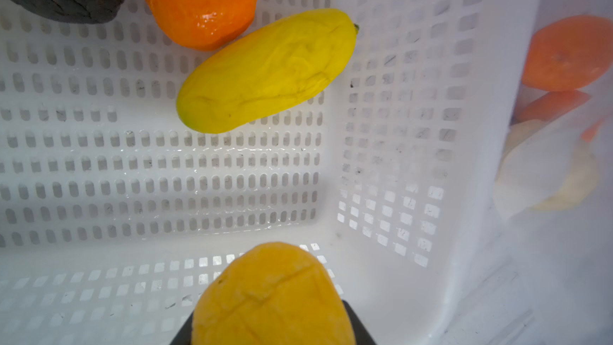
farther object (the white basket located at [85, 189] | the round yellow-orange fruit located at [273, 337]): The white basket
the bright yellow elongated fruit located at [278, 65] max extent: 0.121 m
the bright yellow elongated fruit located at [278, 65] distance from the white basket located at [85, 189]: 0.158 m
